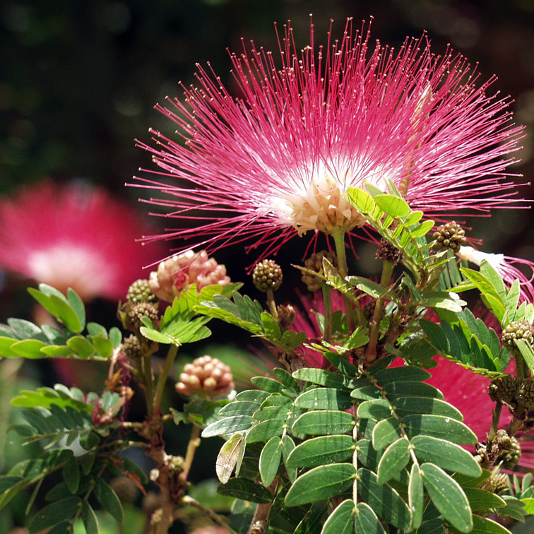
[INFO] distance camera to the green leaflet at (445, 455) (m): 0.17
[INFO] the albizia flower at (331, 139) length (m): 0.07
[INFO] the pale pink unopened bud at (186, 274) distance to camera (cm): 21
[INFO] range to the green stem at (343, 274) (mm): 190
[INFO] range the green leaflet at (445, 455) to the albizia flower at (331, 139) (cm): 6
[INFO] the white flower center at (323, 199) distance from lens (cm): 20
